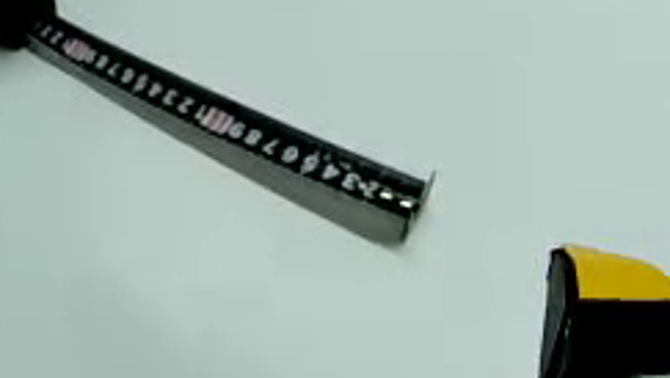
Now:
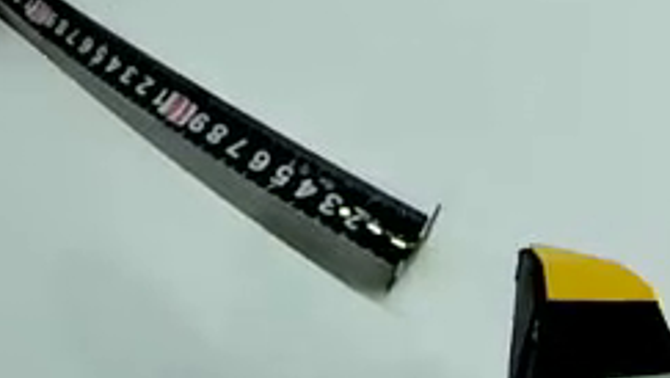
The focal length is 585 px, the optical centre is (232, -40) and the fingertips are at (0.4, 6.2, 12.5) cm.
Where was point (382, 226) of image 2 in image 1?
[393, 192]
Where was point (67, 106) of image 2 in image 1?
[116, 125]
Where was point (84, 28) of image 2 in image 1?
[124, 62]
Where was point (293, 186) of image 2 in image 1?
[320, 170]
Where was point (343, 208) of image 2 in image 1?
[361, 182]
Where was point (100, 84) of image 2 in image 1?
[145, 105]
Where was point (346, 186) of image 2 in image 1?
[360, 166]
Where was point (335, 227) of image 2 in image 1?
[356, 197]
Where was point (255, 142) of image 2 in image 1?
[285, 140]
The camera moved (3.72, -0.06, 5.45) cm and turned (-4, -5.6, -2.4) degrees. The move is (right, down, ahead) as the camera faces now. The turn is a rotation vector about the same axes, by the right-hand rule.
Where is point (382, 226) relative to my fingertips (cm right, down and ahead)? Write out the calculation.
In image 1: (393, 192)
Lens distortion: large, but it has little effect on this depth
With the camera's turn undone = (393, 192) rotated by (4, 5.6, 2.4) degrees = (442, 160)
Parallax in y = 160 - 226 = -66 px
Pixels from centre = 160 - (-40) = 200 px
Depth = (focal length * move down - pixels from centre * move ahead) / parallax = (585 * (-0.06) - 200 * 5.45) / (-66) = (-35.1 - 1090) / (-66) = -1125.1 / (-66) = 17.0 cm
Right of the camera ≈ 4.8 cm
Down from the camera ≈ 8.5 cm
From the fingertips = (right, down, depth) - fingertips = (4.8, 8.5, 17.0) - (0.4, 6.2, 12.5) = (4.4, 2.3, 4.5) cm
If I closed now, would that point be between the fingertips? no
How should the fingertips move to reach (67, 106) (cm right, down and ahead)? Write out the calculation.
In image 1: (116, 125)
Lens distortion: small
With the camera's turn undone = (116, 125) rotated by (4, 5.6, 2.4) degrees = (170, 76)
Parallax in x = 170 - 67 = 103 px
Pixels from centre = 170 - 232 = -62 px
Depth = (focal length * move right - pixels from centre * move ahead) / parallax = (585 * 3.72 - (-62) * 5.45) / 103 = (2176.2 - (-337.9)) / 103 = 2514.1 / 103 = 24.4 cm
Right of the camera ≈ -7.3 cm
Down from the camera ≈ 6.4 cm
From the fingertips = (right, down, depth) - fingertips = (-7.3, 6.4, 24.4) - (0.4, 6.2, 12.5) = (-7.7, 0.2, 11.9) cm
If I closed now, would that point be between the fingertips? no
